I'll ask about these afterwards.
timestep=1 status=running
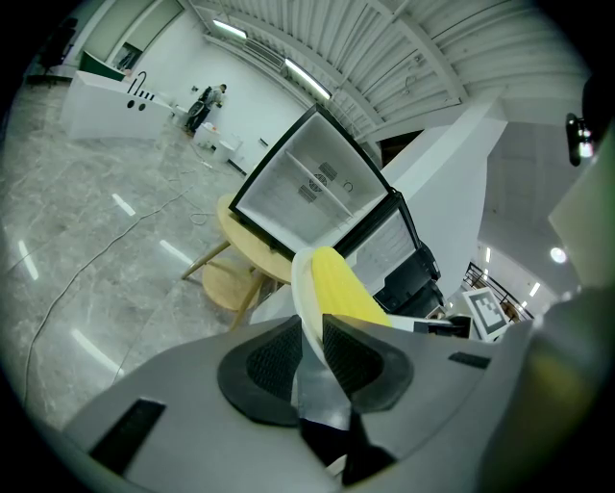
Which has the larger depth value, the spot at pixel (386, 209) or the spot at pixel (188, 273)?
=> spot at pixel (188, 273)
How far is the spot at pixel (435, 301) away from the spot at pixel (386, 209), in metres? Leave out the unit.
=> 1.762
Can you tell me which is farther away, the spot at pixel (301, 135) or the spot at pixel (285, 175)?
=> spot at pixel (285, 175)
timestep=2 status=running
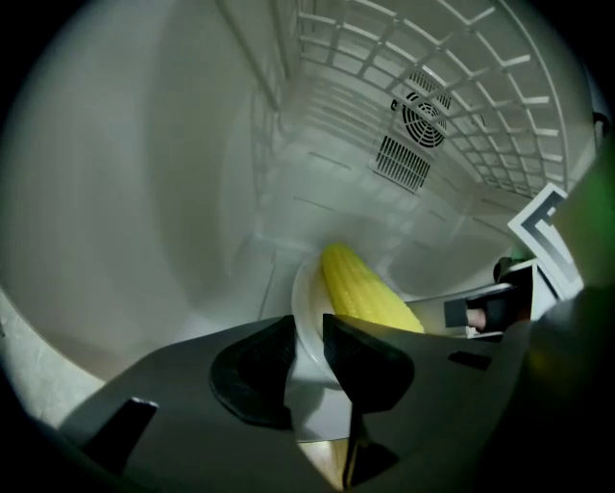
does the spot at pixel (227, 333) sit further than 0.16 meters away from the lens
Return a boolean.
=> False
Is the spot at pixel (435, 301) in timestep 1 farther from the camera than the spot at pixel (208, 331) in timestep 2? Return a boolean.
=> True
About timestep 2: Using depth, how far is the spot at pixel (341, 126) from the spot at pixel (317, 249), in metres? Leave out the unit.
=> 0.168
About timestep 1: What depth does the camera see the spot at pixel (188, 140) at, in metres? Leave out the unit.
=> 2.261
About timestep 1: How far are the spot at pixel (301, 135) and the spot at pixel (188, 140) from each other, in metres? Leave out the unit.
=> 3.791
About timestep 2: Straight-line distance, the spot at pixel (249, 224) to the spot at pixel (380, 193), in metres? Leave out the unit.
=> 0.183
